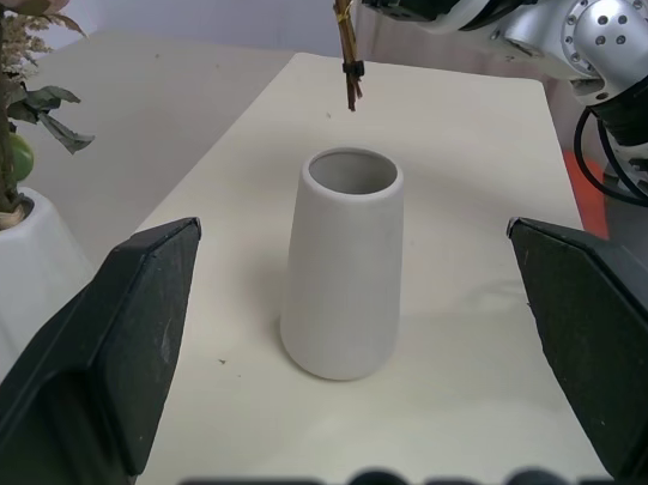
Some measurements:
Query: Grasp planning: width of the cone vase?
1. 4.0 cm
2. 17.8 cm
3. 6.6 cm
4. 10.8 cm
Result: 3.
Query: Checking: how far is the cone vase from my camera right now?
1. 16.1 cm
2. 25.2 cm
Result: 2.
Query: Measure the cone vase for me, longest side.
1. 36.6 cm
2. 23.2 cm
3. 14.7 cm
Result: 3.
